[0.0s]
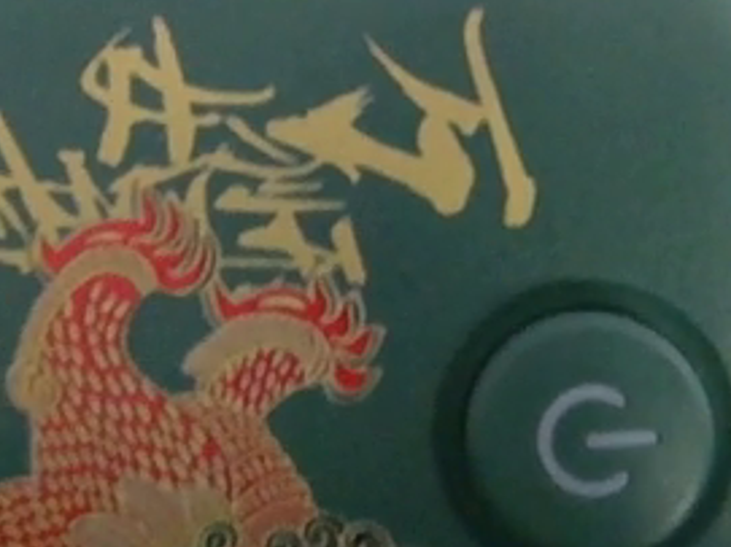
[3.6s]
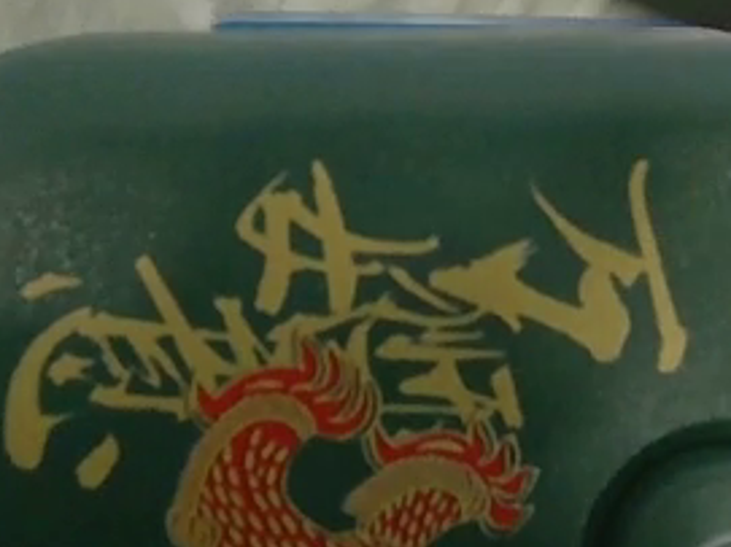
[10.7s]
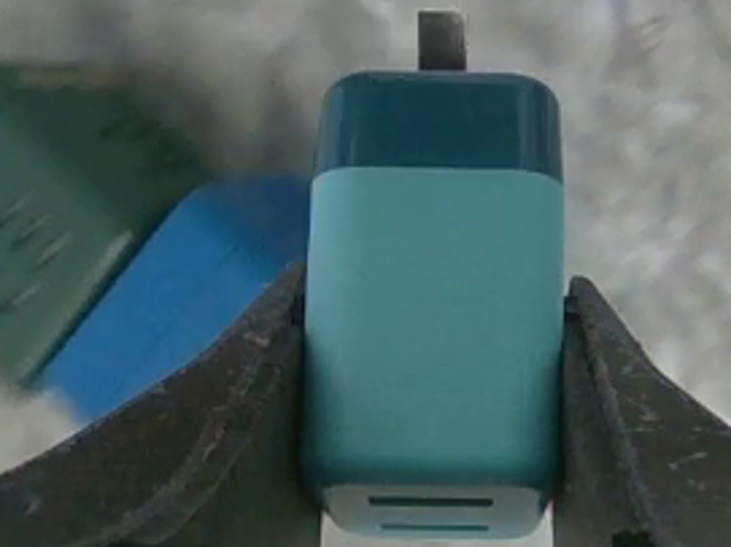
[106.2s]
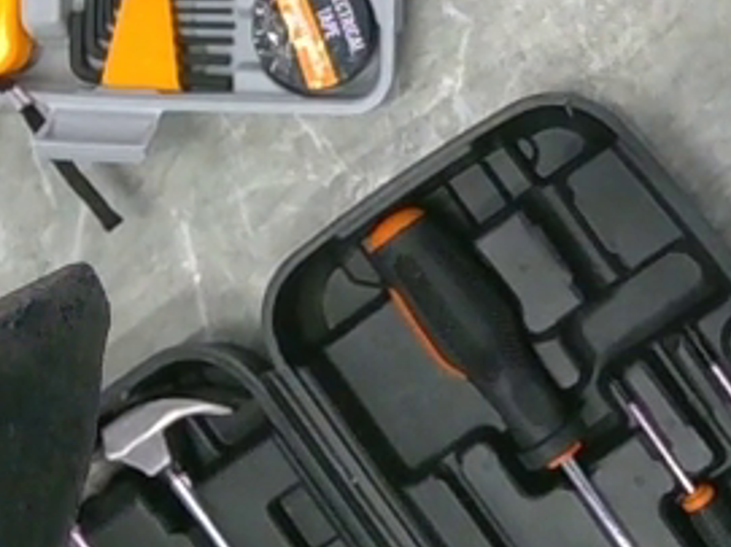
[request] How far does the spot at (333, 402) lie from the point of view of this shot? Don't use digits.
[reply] forty-one centimetres
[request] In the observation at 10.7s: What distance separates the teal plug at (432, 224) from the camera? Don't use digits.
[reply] twelve centimetres
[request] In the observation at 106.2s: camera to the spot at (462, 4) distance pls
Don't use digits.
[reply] forty centimetres
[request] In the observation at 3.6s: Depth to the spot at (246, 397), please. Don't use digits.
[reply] six centimetres
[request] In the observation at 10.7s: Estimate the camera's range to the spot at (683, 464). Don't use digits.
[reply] nine centimetres
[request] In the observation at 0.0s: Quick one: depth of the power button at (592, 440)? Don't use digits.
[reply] seven centimetres
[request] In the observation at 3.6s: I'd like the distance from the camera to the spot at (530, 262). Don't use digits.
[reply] six centimetres
